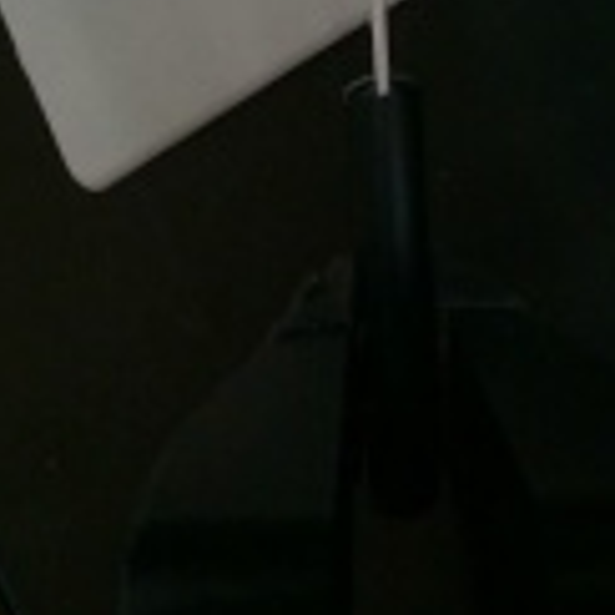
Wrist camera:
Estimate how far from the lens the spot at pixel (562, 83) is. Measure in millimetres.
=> 171 mm
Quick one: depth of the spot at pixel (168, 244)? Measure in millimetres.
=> 210 mm
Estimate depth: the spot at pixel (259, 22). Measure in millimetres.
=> 186 mm
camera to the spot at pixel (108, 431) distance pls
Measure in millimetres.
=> 232 mm
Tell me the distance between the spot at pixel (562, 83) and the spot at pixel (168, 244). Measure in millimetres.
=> 104 mm
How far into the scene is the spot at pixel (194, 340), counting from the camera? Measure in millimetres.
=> 216 mm
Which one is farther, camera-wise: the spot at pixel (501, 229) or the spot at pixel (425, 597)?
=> The spot at pixel (425, 597)
